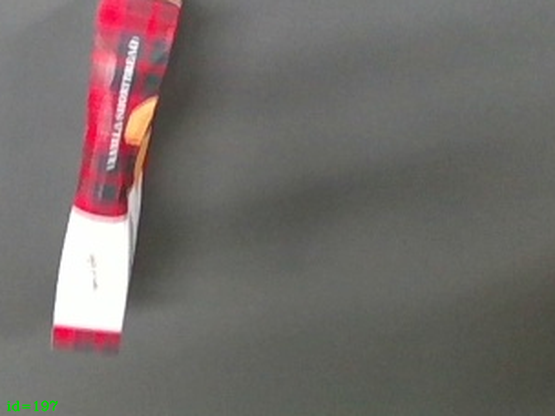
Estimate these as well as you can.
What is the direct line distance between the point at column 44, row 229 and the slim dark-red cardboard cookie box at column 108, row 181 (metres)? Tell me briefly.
0.132 metres
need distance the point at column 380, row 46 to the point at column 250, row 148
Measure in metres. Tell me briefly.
0.106 metres or so.
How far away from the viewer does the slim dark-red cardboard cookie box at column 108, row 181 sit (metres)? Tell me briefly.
The slim dark-red cardboard cookie box at column 108, row 181 sits about 0.373 metres away.
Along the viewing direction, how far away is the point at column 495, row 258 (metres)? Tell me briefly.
The point at column 495, row 258 sits about 0.555 metres away.
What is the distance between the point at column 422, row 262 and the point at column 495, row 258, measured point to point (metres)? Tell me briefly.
~0.055 metres
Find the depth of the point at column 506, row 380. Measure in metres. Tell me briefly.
About 0.601 metres from the camera.
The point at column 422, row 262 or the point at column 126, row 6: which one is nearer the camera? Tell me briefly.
The point at column 126, row 6, it seems.
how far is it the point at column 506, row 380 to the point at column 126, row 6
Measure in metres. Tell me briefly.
Approximately 0.435 metres.
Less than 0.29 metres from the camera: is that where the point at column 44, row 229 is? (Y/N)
N
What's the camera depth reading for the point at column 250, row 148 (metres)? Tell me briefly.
0.487 metres or so.
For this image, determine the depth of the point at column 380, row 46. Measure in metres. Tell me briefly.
Depth: 0.478 metres.
